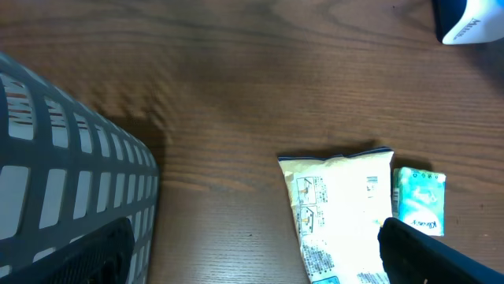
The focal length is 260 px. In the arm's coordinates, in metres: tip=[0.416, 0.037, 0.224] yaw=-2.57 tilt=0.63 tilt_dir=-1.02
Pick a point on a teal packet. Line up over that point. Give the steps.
Teal packet: pixel (419, 184)
Where the gripper would land: (249, 200)
Offset right in the image ≈ 0.197 m
Offset up in the image ≈ 0.020 m
Image right, in the arm's axes = (cos(yaw), sin(yaw)) = (cos(-2.57), sin(-2.57)) = (-0.841, -0.541)
Image up, in the arm's axes = (-sin(yaw), cos(yaw)) = (0.541, -0.841)
Move = offset right · image right + offset up · image up = 0.197 · (-0.841, -0.541) + 0.020 · (0.541, -0.841) = (-0.155, -0.123) m
New position = tip + move = (0.416, 0.037) + (-0.155, -0.123) = (0.261, -0.086) m
Distance to move = √((-0.155)² + (-0.123)²) = 0.198 m
Lined up to begin with (within 0.02 m)? 0.198 ≥ 0.02, so no
